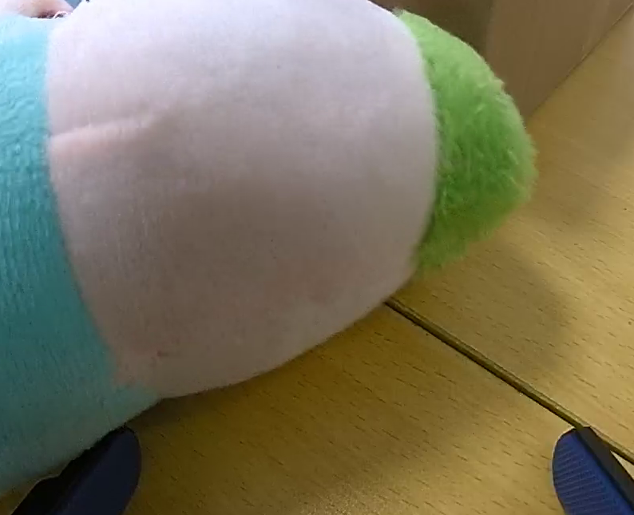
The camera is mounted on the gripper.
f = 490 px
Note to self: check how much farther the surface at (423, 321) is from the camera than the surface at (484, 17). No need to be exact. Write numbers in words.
three centimetres

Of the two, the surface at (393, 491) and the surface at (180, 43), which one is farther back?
the surface at (393, 491)

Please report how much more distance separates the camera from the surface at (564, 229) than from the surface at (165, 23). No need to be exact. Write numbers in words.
nine centimetres

